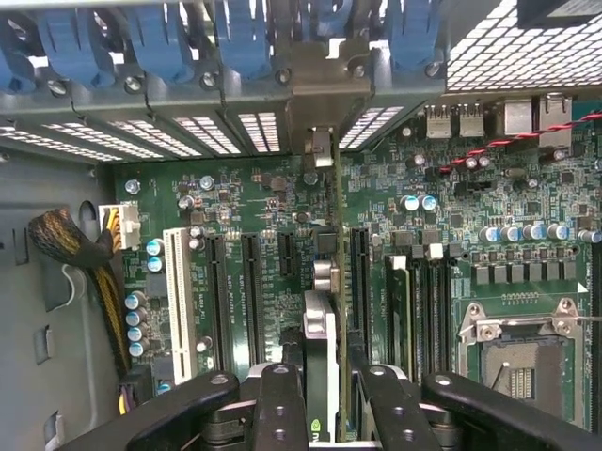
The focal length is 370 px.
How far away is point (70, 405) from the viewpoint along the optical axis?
0.169 m

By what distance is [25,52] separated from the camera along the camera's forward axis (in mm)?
92

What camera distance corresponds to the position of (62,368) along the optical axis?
0.165 m

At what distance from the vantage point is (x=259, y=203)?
0.692 ft

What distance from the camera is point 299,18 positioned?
0.092 metres

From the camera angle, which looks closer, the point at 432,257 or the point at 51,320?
the point at 51,320

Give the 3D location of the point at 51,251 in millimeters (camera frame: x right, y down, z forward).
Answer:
(-97, 8, 143)

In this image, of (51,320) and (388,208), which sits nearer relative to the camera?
(51,320)

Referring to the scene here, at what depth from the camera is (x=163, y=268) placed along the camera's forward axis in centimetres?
20.7

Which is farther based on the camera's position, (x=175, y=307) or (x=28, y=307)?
(x=175, y=307)

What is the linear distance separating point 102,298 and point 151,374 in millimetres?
53

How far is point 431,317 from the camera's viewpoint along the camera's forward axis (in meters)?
0.216

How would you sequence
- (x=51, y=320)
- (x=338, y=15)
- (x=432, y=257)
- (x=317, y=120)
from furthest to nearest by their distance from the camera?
(x=432, y=257) → (x=51, y=320) → (x=317, y=120) → (x=338, y=15)

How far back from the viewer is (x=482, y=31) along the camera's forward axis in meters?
0.112

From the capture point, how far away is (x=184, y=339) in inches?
7.96

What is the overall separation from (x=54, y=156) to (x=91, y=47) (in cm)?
9.2

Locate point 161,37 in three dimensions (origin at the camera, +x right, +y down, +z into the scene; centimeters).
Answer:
(-3.2, -4.4, 8.4)

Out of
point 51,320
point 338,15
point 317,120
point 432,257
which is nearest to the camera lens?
point 338,15

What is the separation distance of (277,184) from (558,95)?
0.491 ft

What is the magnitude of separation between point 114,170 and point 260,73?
14.6 cm

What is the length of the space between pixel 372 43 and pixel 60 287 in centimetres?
16.1

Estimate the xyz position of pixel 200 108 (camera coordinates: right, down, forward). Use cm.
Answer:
(-2.8, -3.5, 10.5)

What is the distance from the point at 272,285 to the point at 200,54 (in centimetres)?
14.1
